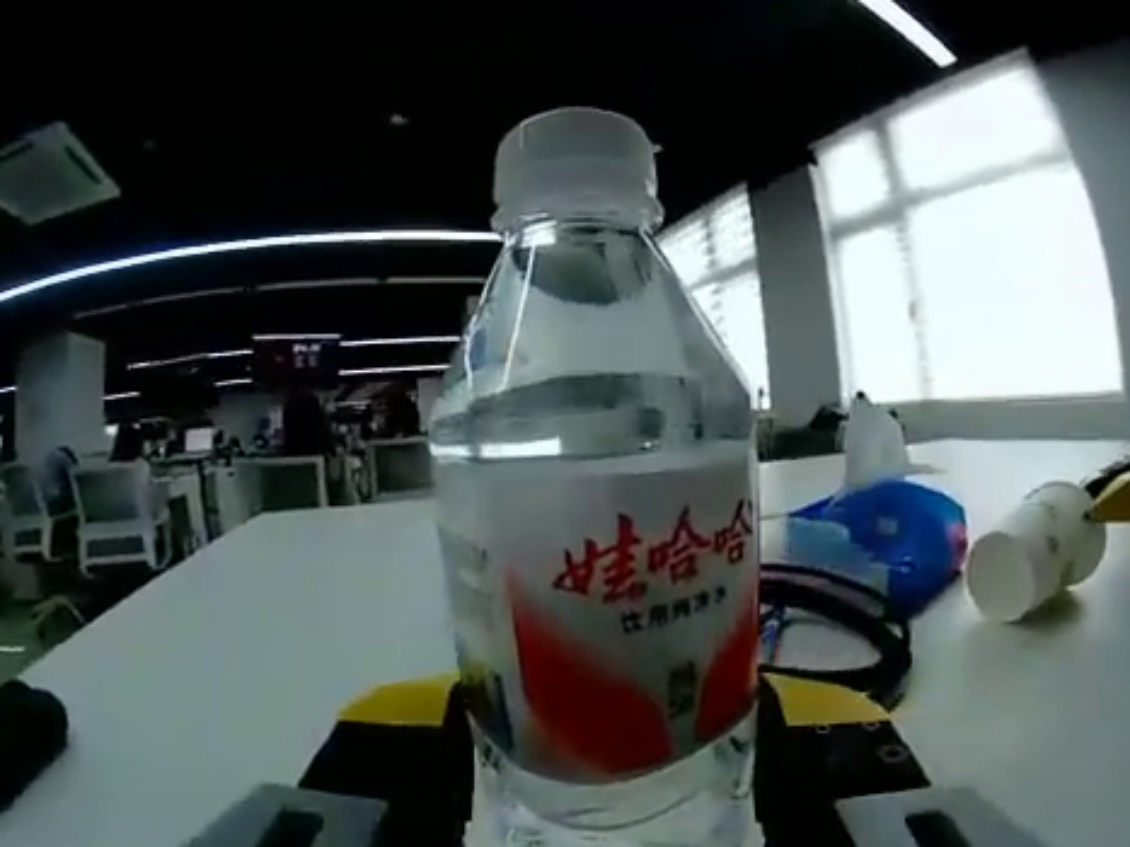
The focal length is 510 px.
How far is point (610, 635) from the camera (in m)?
0.076
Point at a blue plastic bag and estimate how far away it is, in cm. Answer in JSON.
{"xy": [889, 533], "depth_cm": 29.1}
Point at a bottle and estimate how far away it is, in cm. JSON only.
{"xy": [594, 412], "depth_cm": 7.8}
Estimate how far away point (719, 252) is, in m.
3.800
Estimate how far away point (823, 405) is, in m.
2.911
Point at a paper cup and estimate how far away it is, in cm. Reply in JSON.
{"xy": [1046, 545], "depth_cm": 21.0}
